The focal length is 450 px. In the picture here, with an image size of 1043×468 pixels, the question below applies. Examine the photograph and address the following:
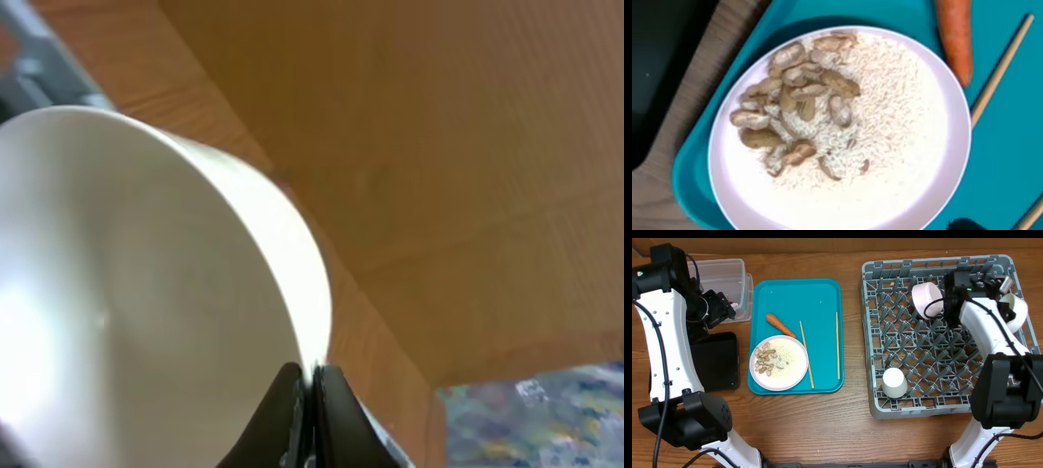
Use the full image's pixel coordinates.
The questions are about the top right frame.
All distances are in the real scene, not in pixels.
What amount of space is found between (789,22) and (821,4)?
2.4 cm

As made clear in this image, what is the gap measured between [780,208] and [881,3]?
0.165 metres

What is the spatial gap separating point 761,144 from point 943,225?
178mm

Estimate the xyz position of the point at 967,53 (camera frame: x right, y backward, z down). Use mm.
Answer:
(86, -315, -42)

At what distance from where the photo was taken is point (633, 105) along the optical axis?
0.289 m

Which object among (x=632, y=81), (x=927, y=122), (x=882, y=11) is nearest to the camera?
(x=632, y=81)

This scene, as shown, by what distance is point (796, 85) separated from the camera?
29.1 cm

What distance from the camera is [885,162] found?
13.51 inches

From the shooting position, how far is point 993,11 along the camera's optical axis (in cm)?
32.5

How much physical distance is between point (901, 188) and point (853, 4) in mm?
149

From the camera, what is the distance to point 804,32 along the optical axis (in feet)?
0.974

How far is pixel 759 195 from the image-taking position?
331 mm

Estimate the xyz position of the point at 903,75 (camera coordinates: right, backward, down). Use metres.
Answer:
(0.044, -0.320, -0.028)

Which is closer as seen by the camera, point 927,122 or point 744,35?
point 744,35

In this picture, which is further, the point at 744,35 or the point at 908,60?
the point at 908,60

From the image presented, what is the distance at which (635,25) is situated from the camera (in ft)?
0.877

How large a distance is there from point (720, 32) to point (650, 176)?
0.389 ft

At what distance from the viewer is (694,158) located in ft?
1.032

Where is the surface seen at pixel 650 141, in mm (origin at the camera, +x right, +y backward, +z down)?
(-116, -270, 17)

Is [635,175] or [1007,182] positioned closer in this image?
[635,175]

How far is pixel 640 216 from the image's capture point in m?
0.328

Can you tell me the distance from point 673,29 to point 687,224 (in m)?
0.153

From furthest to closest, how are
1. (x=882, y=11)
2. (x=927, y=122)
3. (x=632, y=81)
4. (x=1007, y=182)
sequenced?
(x=1007, y=182), (x=927, y=122), (x=882, y=11), (x=632, y=81)
